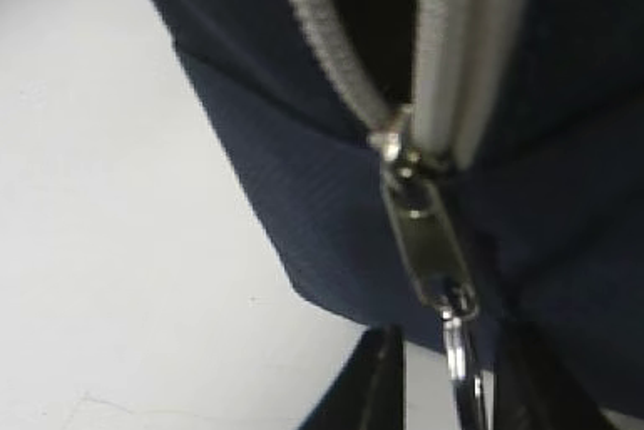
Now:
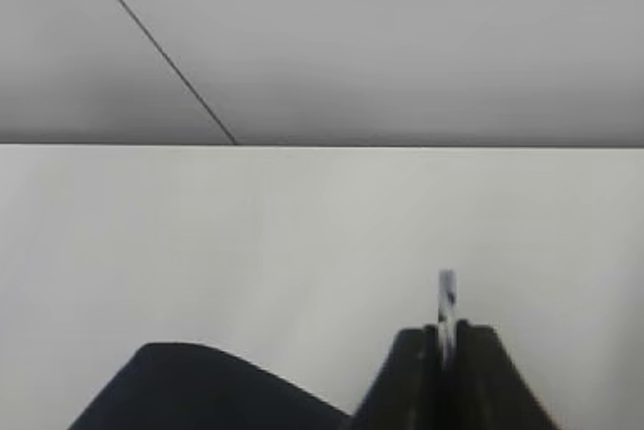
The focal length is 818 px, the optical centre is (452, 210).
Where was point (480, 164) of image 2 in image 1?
out of view
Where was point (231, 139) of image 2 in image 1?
out of view
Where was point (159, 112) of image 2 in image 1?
out of view
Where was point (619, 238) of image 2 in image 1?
out of view
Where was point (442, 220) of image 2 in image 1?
out of view
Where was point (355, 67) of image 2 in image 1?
out of view
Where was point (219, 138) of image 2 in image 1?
out of view
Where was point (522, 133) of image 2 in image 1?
out of view
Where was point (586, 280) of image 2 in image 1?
out of view
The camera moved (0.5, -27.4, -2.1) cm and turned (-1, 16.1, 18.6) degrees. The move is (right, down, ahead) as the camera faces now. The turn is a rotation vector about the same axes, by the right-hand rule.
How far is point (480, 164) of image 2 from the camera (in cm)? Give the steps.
Same point in image 1: out of view, so can't triangulate
Estimated depth ≈ 41.2 cm
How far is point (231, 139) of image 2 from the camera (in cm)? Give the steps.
Same point in image 1: out of view, so can't triangulate
Estimated depth ≈ 55.1 cm
